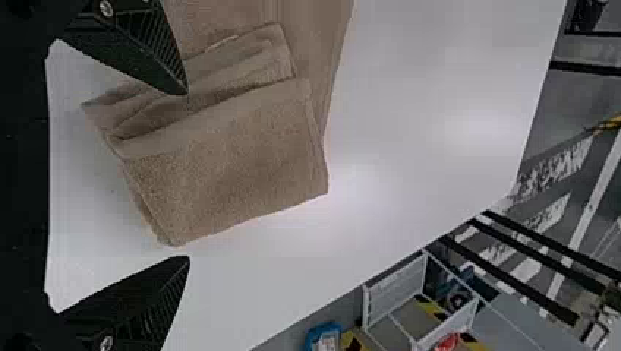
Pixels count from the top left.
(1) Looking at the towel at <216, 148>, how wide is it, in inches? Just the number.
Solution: 6.7
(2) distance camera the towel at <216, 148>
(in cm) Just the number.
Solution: 26.3
